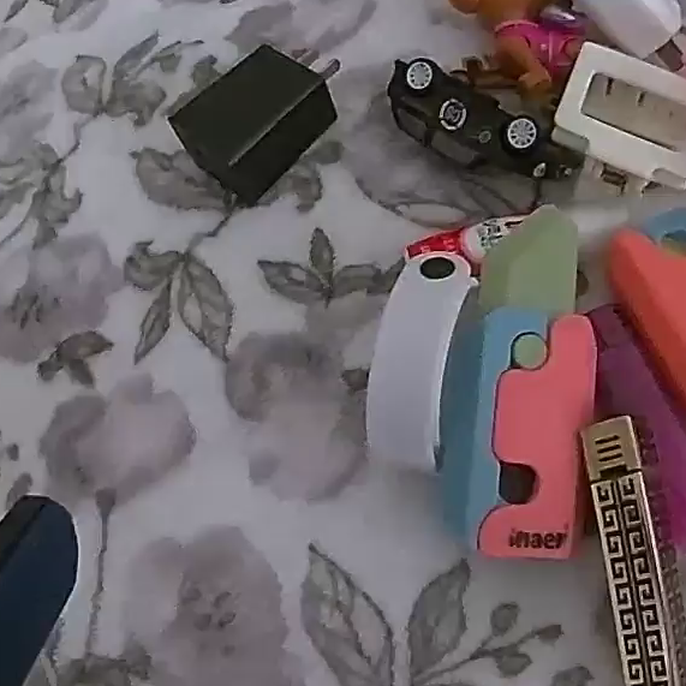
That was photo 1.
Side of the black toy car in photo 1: right.
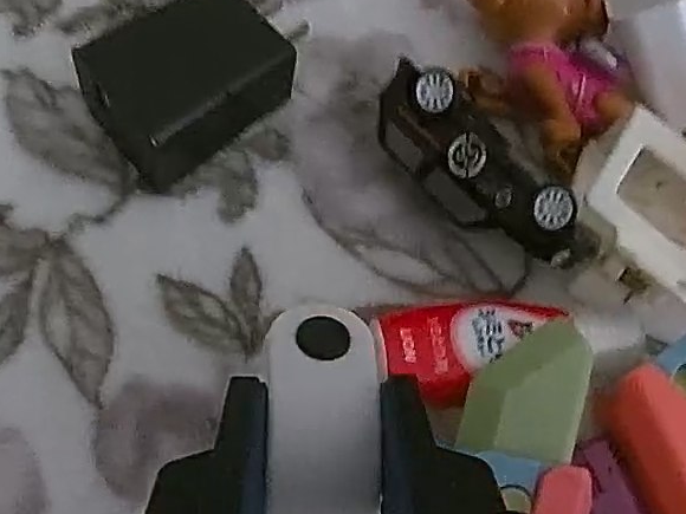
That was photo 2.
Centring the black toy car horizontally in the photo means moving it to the left.
